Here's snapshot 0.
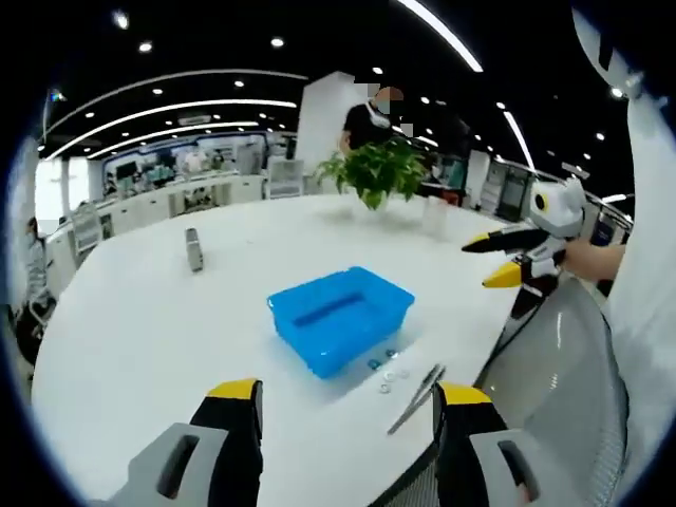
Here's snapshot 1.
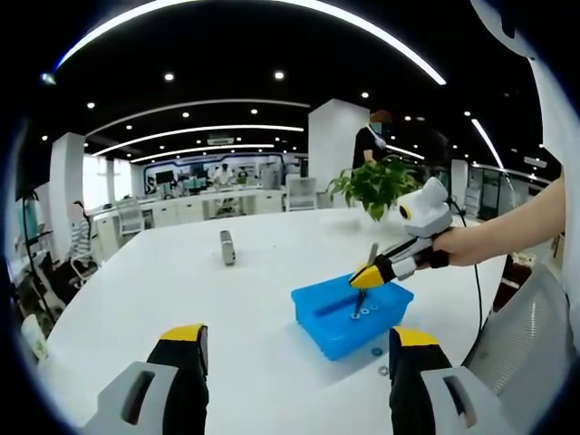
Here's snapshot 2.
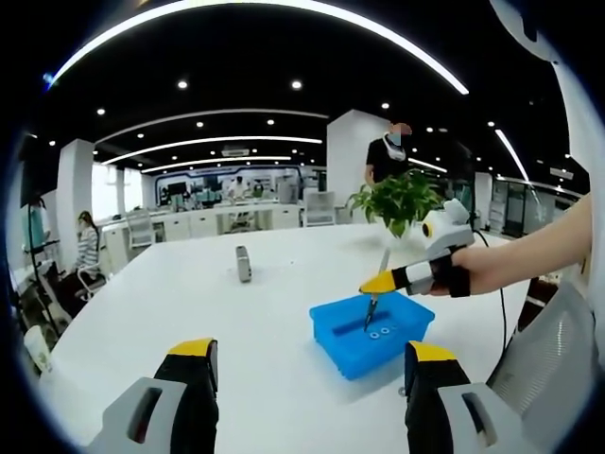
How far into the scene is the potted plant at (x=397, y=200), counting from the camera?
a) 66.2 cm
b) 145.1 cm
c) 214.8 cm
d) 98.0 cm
a) 66.2 cm
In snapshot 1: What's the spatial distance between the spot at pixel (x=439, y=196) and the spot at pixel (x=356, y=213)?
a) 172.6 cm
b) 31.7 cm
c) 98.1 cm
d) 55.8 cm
c) 98.1 cm
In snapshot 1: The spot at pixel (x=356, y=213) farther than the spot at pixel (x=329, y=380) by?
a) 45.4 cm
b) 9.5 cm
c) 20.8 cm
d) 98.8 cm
d) 98.8 cm
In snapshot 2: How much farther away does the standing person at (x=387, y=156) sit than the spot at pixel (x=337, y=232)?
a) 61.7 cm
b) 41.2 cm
b) 41.2 cm
